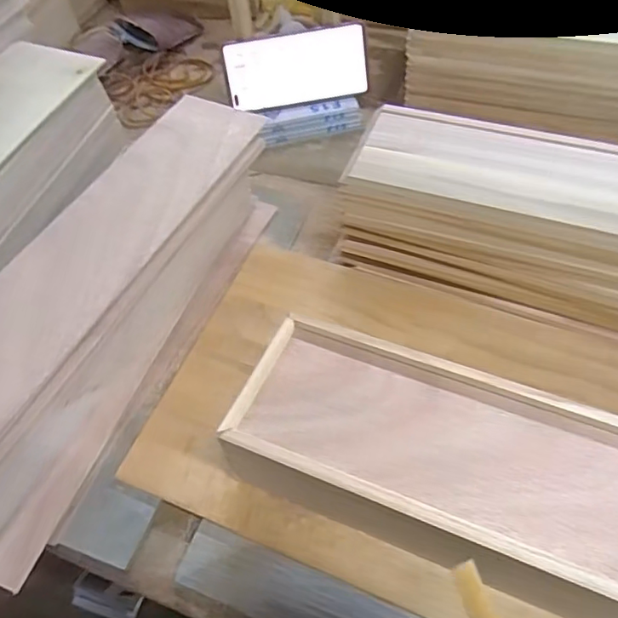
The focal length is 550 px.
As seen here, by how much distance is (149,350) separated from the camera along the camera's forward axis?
1.502 ft

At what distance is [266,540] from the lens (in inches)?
15.51

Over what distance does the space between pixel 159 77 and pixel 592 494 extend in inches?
27.46

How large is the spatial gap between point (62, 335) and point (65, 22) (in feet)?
1.967

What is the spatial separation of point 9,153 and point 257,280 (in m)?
0.229

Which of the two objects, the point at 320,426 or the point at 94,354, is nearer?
the point at 320,426

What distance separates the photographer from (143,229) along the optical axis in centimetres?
43.2

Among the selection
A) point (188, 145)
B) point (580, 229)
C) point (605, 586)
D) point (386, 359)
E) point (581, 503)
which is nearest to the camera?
point (605, 586)

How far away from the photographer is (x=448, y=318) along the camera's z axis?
49.7 cm

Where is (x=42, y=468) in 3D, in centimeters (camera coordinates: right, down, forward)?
(-18.3, 11.0, 38.1)

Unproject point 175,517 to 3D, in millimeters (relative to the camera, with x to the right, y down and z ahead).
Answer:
(-103, 161, 428)

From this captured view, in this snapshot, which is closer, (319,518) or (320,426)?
(320,426)

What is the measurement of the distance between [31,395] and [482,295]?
1.204 feet

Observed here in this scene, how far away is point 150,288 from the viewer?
16.91 inches

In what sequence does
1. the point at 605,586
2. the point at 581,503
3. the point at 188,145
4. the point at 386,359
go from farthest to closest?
1. the point at 188,145
2. the point at 386,359
3. the point at 581,503
4. the point at 605,586

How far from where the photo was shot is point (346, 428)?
340 millimetres

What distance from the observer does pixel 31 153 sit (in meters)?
0.460

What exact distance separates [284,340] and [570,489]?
0.195 m

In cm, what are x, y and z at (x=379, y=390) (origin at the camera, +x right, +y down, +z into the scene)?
(4.5, 5.3, 35.7)

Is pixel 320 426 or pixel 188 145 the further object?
pixel 188 145

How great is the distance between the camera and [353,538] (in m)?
0.391

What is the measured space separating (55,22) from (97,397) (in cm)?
59.9

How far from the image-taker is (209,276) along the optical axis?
0.522m
